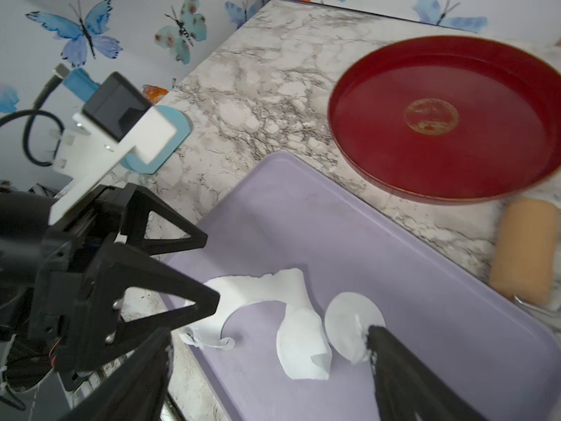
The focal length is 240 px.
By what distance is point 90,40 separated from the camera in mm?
436

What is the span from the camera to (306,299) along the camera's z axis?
0.930ft

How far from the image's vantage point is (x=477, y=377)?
232 millimetres

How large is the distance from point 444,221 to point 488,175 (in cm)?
8.4

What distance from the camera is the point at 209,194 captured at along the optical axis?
1.249 feet

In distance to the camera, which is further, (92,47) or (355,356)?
(92,47)

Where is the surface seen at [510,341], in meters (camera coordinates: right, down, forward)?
(0.218, 0.116, 0.241)

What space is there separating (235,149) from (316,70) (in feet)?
0.740

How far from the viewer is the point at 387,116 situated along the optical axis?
38.7 centimetres

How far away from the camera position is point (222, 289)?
303 mm

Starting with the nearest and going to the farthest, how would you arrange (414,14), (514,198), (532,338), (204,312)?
(204,312), (532,338), (514,198), (414,14)

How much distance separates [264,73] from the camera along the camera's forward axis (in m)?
0.500

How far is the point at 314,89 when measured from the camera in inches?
17.74

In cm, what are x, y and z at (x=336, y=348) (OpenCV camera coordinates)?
(5.8, 13.7, 25.6)

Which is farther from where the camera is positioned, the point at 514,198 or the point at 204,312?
the point at 514,198

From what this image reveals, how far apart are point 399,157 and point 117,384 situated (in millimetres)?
375

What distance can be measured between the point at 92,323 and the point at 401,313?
0.900ft

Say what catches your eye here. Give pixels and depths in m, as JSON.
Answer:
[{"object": "wooden roller", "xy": [524, 251], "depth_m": 0.243}, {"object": "red tray", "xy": [454, 120], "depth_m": 0.363}, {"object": "curled lobe", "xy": [301, 335], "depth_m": 0.268}]
